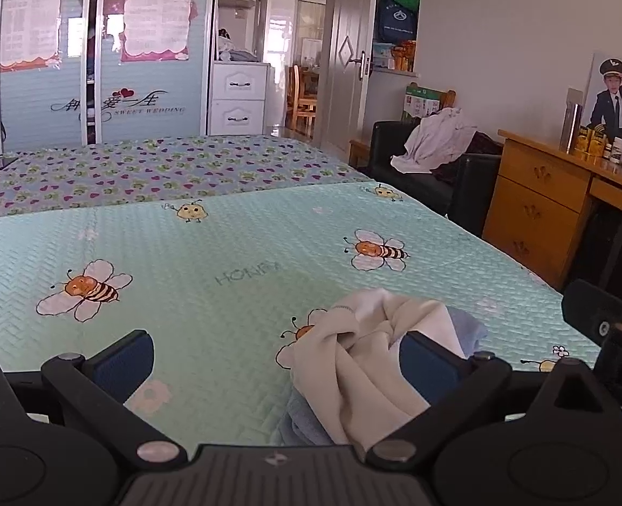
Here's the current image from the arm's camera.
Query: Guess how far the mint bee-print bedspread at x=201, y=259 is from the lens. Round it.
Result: 72 cm.
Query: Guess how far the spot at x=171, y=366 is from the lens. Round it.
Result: 47 cm.
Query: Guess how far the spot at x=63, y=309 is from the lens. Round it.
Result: 52 cm.
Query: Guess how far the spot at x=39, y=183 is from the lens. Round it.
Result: 100 cm.
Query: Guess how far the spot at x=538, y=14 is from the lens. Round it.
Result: 153 cm.
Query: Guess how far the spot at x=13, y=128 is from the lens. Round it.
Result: 185 cm.
